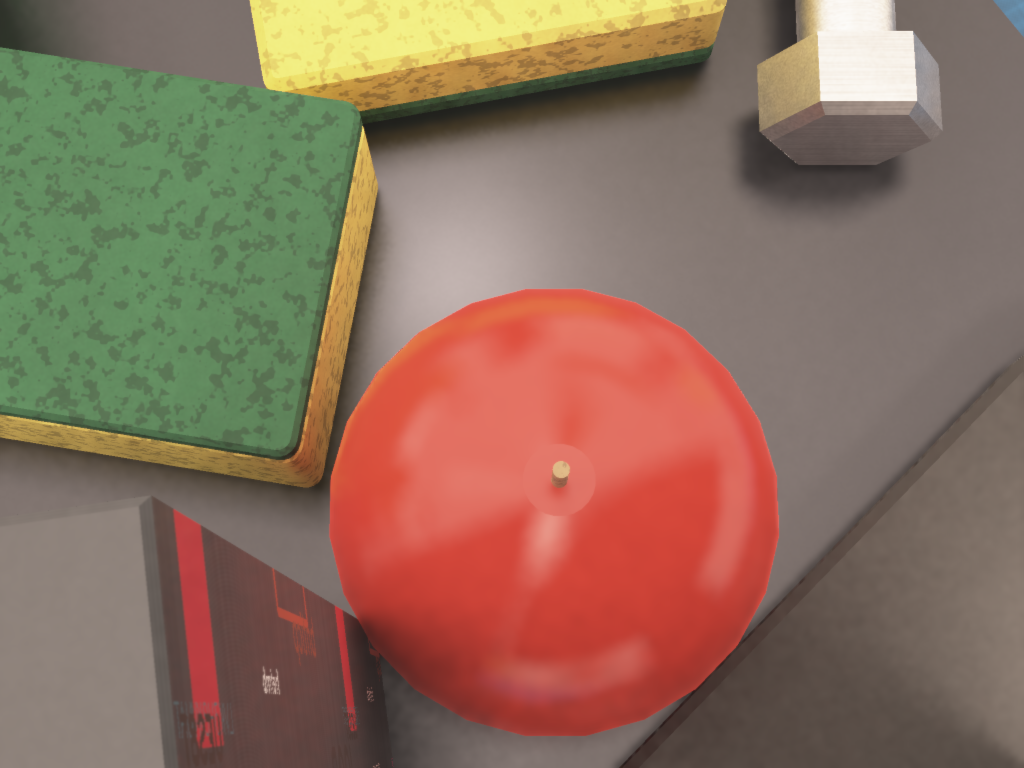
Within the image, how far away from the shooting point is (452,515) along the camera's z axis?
236 millimetres

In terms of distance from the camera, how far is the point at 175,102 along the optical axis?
280 millimetres

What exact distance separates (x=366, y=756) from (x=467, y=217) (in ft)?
0.390

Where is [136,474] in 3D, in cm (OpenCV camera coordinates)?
(-7.4, 1.8, 30.6)

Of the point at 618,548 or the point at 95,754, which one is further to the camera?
the point at 618,548

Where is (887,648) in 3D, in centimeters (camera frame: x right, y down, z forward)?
(7.0, 4.9, 28.9)

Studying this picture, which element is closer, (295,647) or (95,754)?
(95,754)

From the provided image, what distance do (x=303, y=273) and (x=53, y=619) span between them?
0.166 m

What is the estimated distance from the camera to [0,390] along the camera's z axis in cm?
26.9

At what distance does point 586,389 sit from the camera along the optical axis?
0.239m

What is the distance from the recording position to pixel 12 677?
4.32 inches

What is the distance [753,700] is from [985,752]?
4.3cm

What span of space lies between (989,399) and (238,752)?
0.673 ft

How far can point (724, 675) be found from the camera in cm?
28.9

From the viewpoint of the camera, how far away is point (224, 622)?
136 millimetres

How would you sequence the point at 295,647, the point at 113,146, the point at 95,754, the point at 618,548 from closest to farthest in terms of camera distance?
the point at 95,754, the point at 295,647, the point at 618,548, the point at 113,146

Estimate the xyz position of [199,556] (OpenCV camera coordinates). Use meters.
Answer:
(-0.026, 0.014, 0.129)

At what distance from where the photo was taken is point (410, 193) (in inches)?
12.54

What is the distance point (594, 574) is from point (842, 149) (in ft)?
0.391

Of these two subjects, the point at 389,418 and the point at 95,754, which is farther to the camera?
the point at 389,418

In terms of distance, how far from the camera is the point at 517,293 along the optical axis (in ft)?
0.858

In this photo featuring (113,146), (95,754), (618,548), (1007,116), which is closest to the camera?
(95,754)

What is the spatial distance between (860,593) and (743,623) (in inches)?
1.81
